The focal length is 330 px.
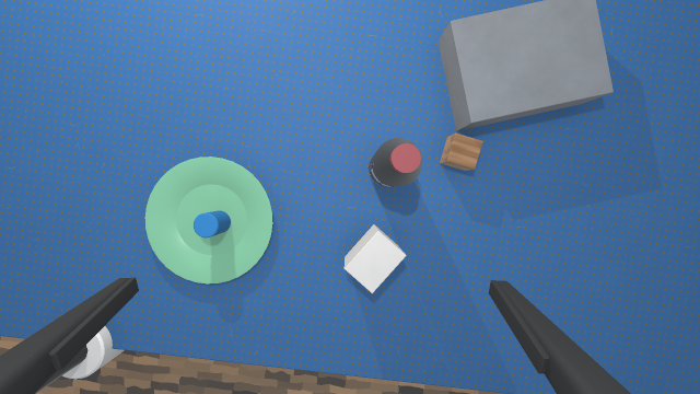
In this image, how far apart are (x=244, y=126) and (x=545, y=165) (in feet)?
1.540

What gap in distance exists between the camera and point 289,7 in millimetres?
509

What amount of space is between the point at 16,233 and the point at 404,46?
666 mm

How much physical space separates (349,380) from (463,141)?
115.2 centimetres

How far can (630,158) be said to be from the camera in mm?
516

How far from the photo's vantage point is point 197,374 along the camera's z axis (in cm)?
129.3

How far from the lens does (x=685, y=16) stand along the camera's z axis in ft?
1.675

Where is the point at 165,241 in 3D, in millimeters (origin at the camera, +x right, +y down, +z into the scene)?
(-281, 67, 507)

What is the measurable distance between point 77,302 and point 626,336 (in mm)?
863

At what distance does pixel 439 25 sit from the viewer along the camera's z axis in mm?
510

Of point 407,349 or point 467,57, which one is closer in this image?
point 467,57

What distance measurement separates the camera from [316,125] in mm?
514

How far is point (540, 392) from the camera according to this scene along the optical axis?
1.726 feet

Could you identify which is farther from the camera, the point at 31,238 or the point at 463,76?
the point at 31,238

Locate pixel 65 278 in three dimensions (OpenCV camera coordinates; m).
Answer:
(-0.444, 0.127, 0.519)

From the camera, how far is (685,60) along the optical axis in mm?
512
